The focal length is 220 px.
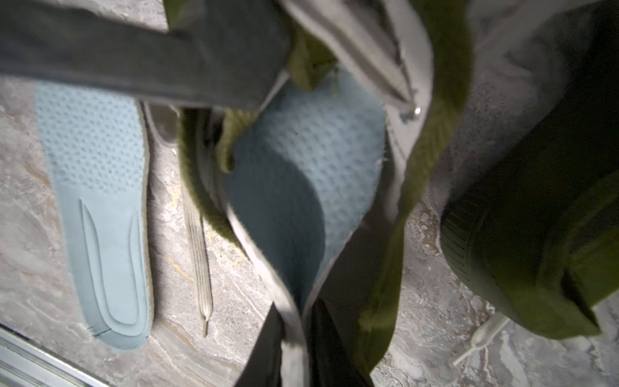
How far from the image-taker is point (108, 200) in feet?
0.554

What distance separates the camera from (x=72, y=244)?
7.16 inches

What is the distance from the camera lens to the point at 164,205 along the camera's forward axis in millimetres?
169

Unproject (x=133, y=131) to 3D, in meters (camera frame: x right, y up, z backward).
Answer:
(-0.117, 0.038, -0.153)

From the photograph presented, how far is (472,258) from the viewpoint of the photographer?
0.117m

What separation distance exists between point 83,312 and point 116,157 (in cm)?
13.5

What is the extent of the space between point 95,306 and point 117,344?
37 millimetres

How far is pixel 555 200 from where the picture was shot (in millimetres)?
88

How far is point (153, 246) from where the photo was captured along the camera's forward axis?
17.9 cm

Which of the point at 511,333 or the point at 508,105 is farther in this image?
the point at 511,333

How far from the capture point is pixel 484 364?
175 mm

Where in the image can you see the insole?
[302, 174]

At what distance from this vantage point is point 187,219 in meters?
0.170

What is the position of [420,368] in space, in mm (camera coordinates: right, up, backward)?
(101, -140, -181)

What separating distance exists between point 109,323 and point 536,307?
29.6 centimetres

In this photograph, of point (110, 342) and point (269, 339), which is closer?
point (269, 339)

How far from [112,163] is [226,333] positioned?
159 mm

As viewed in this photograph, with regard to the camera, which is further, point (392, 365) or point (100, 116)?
point (392, 365)
